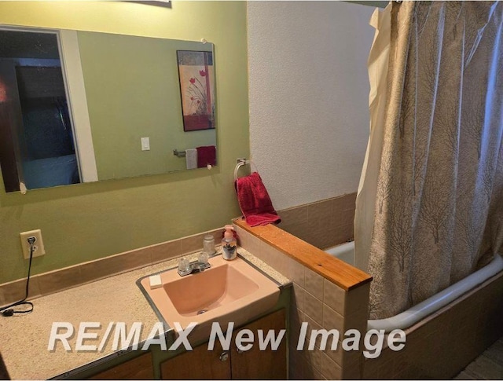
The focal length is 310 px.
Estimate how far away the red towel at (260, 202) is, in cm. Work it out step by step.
Endpoints: (242, 176), (265, 224)
Physical size ≈ 27.4 cm
Size in the image = sqrt((265 - 242)^2 + (224 - 176)^2) = 53 px
Depth = focal length * physical size / size in the image = 310 * 27.4 / 53 = 160.3 cm
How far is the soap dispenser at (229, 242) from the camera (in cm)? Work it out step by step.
Endpoints: (229, 224), (229, 260)
Physical size ≈ 16.9 cm
Size in the image = 260 - 224 = 36 px
Depth = focal length * physical size / size in the image = 310 * 16.9 / 36 = 145.5 cm
